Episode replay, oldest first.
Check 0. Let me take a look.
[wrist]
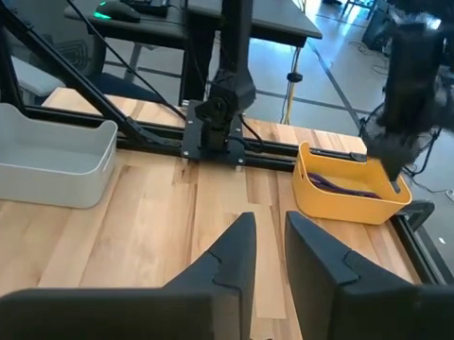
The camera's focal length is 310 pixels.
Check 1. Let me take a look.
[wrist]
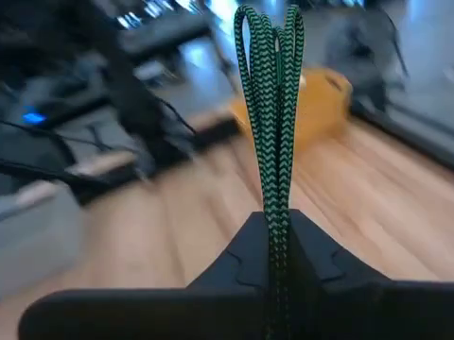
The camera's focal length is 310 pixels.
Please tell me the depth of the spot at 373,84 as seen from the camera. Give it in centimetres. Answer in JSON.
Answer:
{"value_cm": 56.9}
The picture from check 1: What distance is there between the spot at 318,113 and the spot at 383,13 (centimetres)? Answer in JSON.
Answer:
{"value_cm": 196.0}
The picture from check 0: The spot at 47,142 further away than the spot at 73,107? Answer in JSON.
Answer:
{"value": false}
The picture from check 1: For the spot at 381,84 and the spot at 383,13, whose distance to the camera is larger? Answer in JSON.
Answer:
{"value": "spot at 383,13"}
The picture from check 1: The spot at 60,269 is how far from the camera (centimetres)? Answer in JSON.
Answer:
{"value_cm": 48.7}
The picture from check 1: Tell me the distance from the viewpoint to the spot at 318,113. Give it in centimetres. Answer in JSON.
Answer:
{"value_cm": 52.0}
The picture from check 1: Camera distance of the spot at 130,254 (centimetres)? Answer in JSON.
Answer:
{"value_cm": 47.1}
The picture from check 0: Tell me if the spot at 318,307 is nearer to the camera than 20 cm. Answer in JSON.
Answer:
{"value": true}
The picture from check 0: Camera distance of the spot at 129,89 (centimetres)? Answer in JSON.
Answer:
{"value_cm": 141.6}
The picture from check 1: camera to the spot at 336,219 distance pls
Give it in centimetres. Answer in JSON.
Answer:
{"value_cm": 39.9}
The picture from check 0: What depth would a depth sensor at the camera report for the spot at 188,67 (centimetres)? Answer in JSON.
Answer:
{"value_cm": 104.7}
